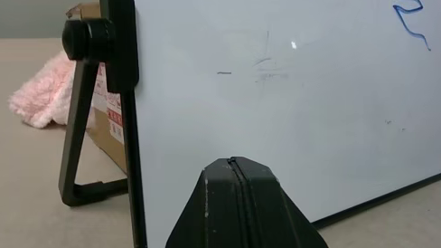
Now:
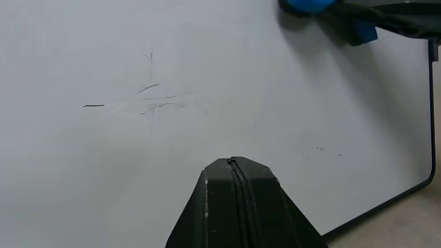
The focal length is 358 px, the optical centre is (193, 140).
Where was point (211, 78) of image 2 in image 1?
[329, 64]
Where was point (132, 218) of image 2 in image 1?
hidden
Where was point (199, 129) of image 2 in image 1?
[315, 107]
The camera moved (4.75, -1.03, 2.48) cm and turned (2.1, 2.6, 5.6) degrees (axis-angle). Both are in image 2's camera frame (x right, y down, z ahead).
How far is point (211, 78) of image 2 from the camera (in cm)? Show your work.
In image 1: (329, 64)
Lens distortion: small
Corrected for the turn = (329, 64) rotated by (-2.1, -2.6, -5.6) degrees = (303, 67)
Disparity in x = 303 − 211 = 92 px
Pixels from centre = 303 − 193 = 110 px
Depth = (focal length × move right − pixels from centre × move ahead) ÷ disparity = (358 × 4.75 − 110 × 2.48) ÷ 92 = (1700.5 − 272.8) ÷ 92 = 1427.7 ÷ 92 = 15.5 cm
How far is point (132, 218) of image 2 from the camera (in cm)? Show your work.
In image 1: hidden, so can't triangulate
Estimated depth ≈ 13.6 cm
